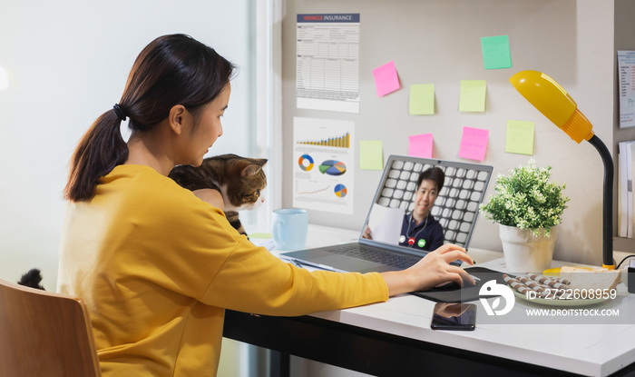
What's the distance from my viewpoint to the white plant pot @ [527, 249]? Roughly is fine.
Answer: 218 centimeters
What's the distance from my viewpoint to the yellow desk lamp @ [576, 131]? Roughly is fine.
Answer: 211 centimeters
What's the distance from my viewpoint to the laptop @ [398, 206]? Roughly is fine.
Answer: 241 centimeters
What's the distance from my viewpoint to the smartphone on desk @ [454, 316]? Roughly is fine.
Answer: 187 centimeters
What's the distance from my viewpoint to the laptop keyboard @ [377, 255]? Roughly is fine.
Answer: 232 centimeters
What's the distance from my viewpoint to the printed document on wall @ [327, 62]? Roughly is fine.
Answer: 272 centimeters
